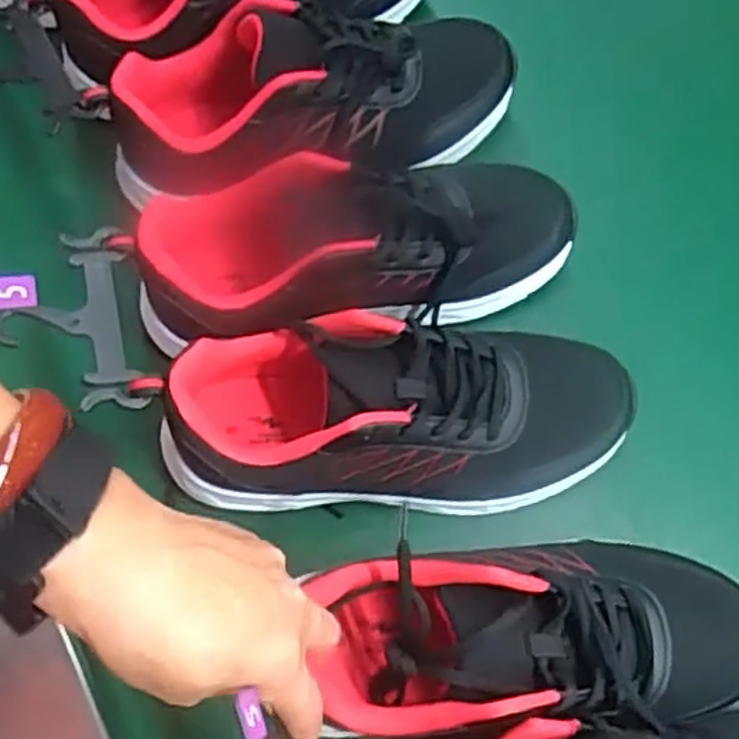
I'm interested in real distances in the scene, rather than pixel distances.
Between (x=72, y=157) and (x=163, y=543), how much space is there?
0.351 m

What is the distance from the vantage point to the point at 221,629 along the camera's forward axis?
284 millimetres

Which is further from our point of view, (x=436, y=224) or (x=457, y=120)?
(x=457, y=120)

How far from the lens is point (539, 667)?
1.207ft

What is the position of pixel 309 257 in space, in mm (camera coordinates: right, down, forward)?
(-31, -57, 431)

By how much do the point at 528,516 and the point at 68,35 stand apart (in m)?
0.403

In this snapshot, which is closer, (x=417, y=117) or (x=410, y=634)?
(x=410, y=634)

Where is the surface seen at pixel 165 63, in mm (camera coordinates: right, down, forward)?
(-122, -184, 510)

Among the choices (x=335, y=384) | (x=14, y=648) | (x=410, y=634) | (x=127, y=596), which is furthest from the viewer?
(x=14, y=648)

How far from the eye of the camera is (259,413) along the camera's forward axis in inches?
18.33

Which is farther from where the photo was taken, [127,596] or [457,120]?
[457,120]

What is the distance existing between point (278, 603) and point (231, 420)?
176 millimetres

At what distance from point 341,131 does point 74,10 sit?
6.74 inches

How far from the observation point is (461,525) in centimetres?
46.7

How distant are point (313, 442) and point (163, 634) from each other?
144mm

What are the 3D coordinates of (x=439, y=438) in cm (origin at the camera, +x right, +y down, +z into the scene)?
(3.5, 3.5, 41.6)

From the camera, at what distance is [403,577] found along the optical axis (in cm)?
37.7

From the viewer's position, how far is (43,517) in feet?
0.819

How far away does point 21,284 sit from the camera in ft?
1.373

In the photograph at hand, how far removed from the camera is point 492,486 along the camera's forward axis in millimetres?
444

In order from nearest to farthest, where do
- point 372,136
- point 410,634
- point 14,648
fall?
point 410,634 → point 372,136 → point 14,648

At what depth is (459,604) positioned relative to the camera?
384 millimetres

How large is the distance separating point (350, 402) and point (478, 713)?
0.158 meters
